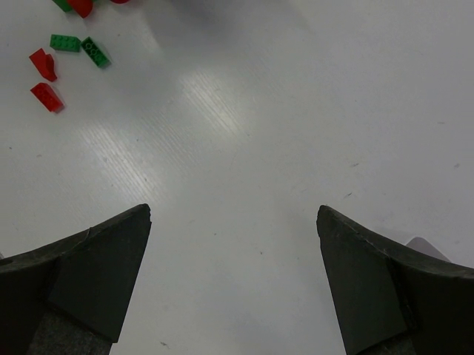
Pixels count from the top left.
If the goal is to get the red lego at pixel [43, 92] farther from the photo's vertical midline, should I tap its right or left side?
=> right
What sign is the green brick at pixel [68, 44]'s horizontal offset from centre if leftward counts as positive, negative or positive?
=> positive
